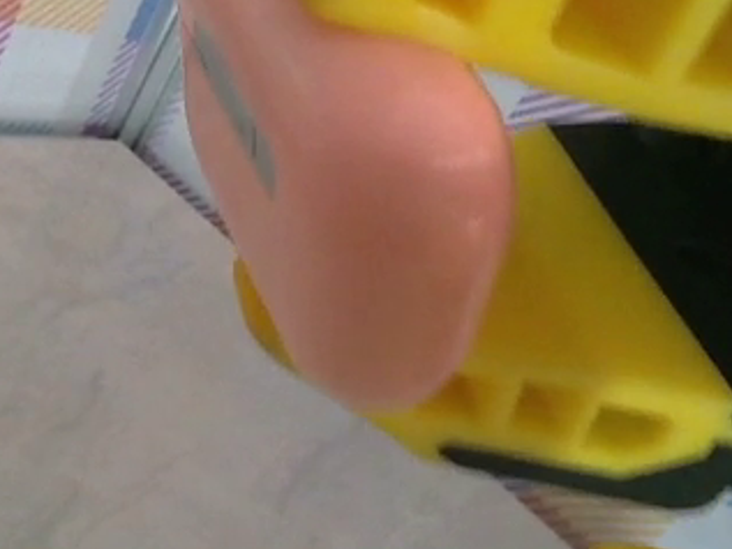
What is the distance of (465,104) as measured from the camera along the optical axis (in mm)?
81

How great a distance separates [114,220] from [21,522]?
0.32 metres

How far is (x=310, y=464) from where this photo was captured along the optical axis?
54.5 centimetres

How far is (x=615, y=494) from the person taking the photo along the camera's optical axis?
0.438ft

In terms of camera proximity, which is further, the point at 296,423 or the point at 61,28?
the point at 61,28

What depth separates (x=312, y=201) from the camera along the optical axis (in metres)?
0.08

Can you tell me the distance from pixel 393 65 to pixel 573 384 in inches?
2.09

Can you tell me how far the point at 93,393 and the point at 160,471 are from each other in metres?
0.06

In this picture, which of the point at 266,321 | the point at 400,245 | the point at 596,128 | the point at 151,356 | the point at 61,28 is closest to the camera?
the point at 400,245

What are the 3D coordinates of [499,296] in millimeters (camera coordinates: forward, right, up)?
(120, 17, -3)

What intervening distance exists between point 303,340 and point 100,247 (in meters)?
0.55

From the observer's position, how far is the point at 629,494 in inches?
5.24

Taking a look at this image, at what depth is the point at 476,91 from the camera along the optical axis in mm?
83

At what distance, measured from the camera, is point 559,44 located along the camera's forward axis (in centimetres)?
8.4

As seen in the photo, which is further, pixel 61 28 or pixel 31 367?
pixel 61 28

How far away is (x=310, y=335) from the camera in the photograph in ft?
0.31

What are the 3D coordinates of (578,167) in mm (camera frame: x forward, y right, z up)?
(144, 32, 17)

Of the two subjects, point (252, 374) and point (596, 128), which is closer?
point (596, 128)

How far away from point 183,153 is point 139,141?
0.05 meters

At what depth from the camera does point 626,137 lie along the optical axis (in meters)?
0.15

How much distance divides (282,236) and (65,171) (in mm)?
639

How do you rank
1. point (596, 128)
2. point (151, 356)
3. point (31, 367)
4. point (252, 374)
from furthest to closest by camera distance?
1. point (252, 374)
2. point (151, 356)
3. point (31, 367)
4. point (596, 128)

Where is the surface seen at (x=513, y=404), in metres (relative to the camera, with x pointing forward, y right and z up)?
(0.121, 0.019, -0.017)
